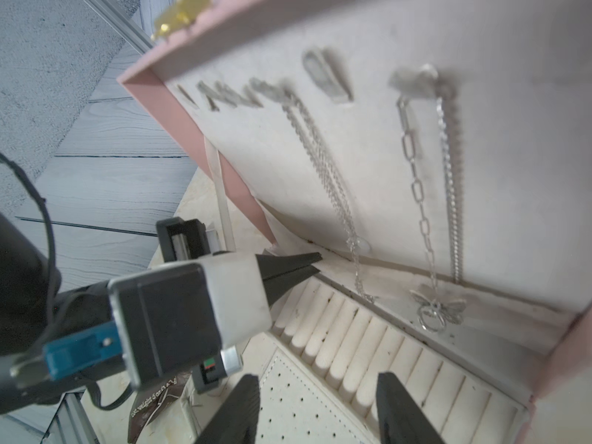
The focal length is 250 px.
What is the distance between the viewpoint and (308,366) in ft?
0.699

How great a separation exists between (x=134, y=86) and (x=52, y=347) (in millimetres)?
133

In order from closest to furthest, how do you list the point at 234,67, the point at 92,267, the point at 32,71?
the point at 234,67
the point at 32,71
the point at 92,267

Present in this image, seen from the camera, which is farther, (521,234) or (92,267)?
(92,267)

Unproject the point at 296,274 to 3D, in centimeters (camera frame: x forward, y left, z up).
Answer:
(17.8, -0.1, -3.6)

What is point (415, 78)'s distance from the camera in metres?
0.062

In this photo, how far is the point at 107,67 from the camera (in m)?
0.590

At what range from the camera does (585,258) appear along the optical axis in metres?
0.067

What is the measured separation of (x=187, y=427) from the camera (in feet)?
1.074

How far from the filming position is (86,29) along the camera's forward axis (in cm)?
56.2

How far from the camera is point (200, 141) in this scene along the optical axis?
0.183m

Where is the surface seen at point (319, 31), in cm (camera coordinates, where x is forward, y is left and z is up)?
(6.9, -0.7, 4.7)

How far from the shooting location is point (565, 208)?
61 mm

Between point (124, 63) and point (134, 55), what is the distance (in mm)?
30

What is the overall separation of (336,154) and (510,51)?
0.064 m

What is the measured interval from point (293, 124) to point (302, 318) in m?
0.180

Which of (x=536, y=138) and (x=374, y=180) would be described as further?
(x=374, y=180)

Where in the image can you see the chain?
[333, 180]
